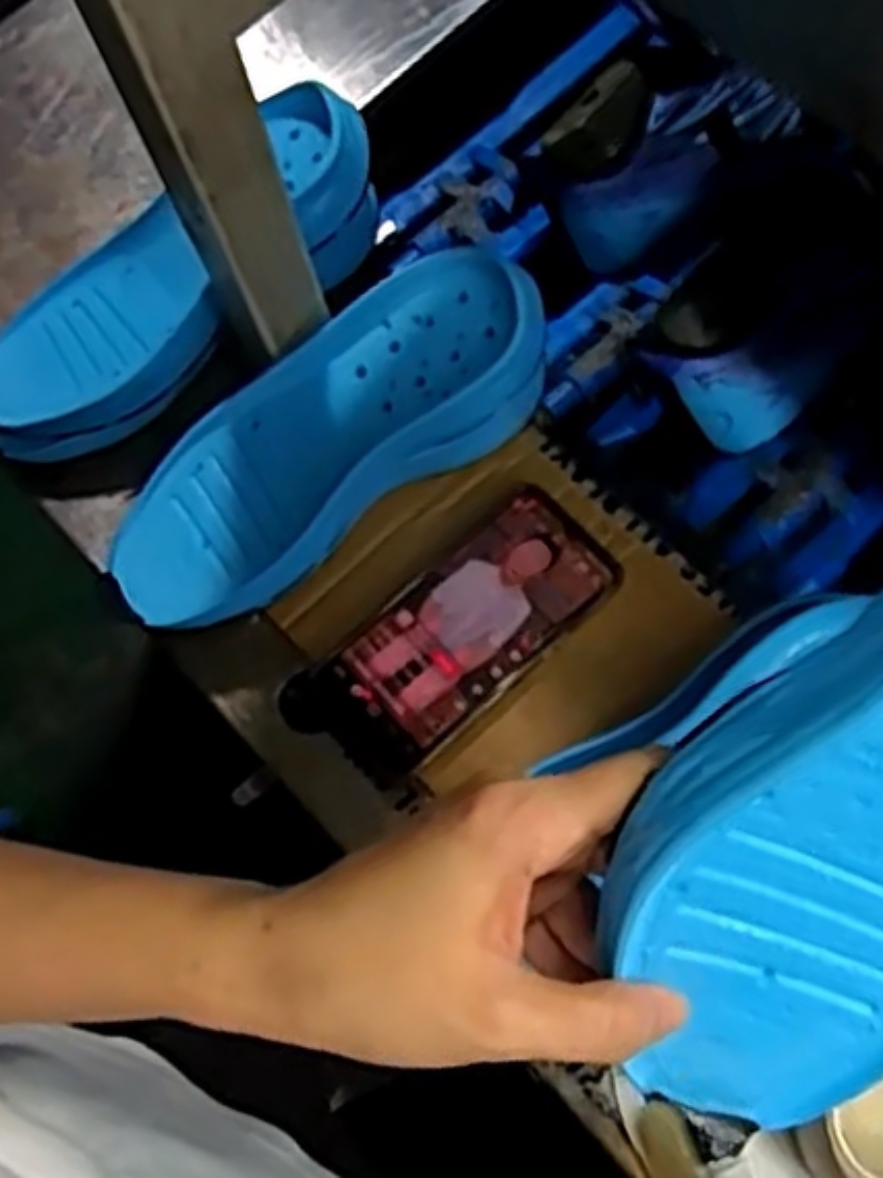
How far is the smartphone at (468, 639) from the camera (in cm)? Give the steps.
Edge pixels: (304, 732), (561, 509)
Physical size parallel to the image plane ≈ 17.8 cm
Size in pixels = √((561 - 304)² + (732 - 509)²) = 340 px
Focal length ≈ 1200 px
Depth = focal length · physical size / size in pixels = 1200 · 17.8 / 340 = 62.8 cm
